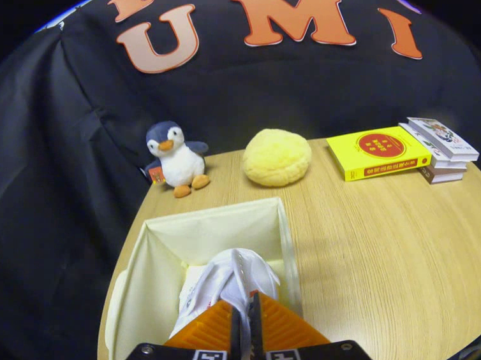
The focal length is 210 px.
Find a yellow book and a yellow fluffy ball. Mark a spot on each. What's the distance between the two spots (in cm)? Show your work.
Yellow book: pixel (377, 153), depth ≈ 42.4 cm
Yellow fluffy ball: pixel (275, 157), depth ≈ 42.1 cm
Offset across the image ≈ 26.6 cm
Depth offset = 42.4 - 42.1 = 0.3 cm
Straight-line distance = √(offset across the image² + depth offset²) = √(26.6² + 0.3²) = 26.6 cm
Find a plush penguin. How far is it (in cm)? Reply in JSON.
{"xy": [177, 158], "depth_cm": 49.4}
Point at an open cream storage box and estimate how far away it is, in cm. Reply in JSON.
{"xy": [162, 241], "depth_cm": 28.7}
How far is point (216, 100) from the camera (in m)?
0.601
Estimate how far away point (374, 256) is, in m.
0.318
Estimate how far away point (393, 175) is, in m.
0.425
